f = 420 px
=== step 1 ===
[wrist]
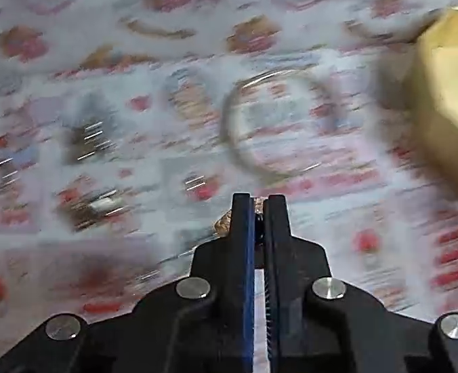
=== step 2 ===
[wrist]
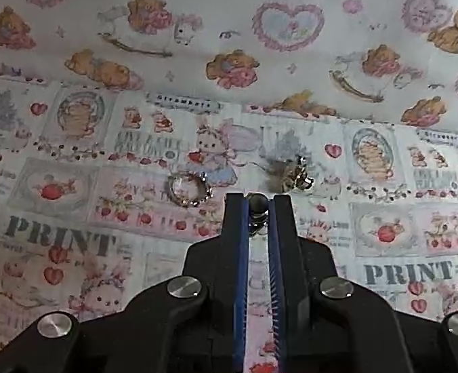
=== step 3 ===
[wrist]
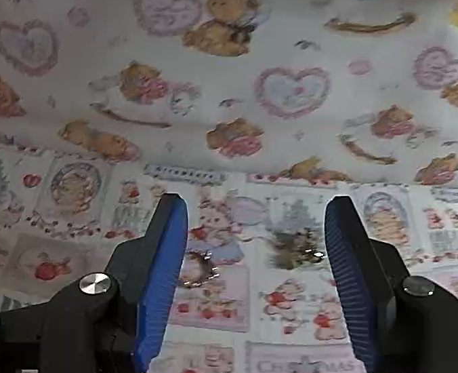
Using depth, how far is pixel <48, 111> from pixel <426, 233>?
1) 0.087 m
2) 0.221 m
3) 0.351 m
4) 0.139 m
2) 0.221 m
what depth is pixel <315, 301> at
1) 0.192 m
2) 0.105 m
1) 0.192 m
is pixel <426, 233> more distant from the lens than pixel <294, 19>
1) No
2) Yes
2) Yes
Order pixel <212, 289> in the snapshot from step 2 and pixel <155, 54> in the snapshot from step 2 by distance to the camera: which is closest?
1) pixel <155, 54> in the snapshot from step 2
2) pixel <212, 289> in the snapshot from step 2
2) pixel <212, 289> in the snapshot from step 2
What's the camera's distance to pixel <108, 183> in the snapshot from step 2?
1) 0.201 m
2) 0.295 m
1) 0.201 m
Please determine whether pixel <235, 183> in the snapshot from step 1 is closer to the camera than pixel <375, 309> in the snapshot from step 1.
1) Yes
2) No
2) No
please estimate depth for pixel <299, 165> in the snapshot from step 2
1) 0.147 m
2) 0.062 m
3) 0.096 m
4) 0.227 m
4) 0.227 m
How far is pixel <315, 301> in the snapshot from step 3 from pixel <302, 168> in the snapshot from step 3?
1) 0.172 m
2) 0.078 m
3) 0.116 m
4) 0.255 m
2) 0.078 m
